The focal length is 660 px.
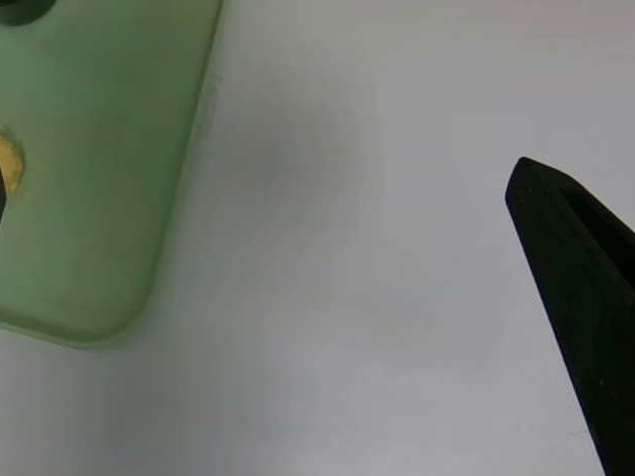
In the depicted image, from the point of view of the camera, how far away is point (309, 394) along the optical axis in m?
0.308

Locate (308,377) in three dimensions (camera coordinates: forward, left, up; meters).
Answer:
(0.309, 0.006, -0.064)

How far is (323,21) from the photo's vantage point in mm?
324

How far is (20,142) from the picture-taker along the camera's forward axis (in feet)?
1.003

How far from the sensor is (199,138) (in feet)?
1.031

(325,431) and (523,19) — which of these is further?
(523,19)

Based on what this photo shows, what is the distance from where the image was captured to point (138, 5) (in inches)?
12.44

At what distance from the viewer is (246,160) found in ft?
1.034

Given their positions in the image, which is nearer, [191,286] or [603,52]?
[191,286]

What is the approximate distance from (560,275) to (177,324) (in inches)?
8.85

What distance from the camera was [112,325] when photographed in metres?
0.303

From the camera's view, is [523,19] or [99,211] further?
[523,19]

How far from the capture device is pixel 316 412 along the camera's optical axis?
0.308 metres

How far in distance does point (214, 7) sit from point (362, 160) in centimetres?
10.5

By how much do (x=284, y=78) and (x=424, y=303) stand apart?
4.89 inches

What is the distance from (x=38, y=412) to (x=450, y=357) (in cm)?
19.2

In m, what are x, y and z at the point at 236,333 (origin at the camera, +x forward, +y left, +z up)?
(0.308, 0.039, -0.044)

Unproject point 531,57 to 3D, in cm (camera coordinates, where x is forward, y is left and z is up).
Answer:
(32.8, -9.8, 8.5)

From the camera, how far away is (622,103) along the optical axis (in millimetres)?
329

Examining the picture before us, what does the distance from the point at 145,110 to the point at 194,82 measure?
0.028 meters

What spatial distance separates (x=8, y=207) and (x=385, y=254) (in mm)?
182
